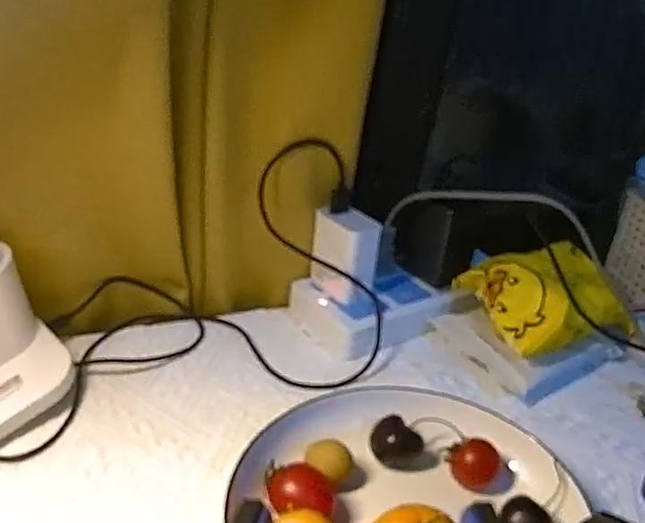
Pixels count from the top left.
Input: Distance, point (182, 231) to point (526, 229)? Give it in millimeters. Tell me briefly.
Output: Somewhere around 265 mm.
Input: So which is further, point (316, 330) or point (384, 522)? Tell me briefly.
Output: Farther: point (316, 330)
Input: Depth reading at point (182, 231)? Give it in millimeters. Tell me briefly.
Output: Estimated at 367 mm.
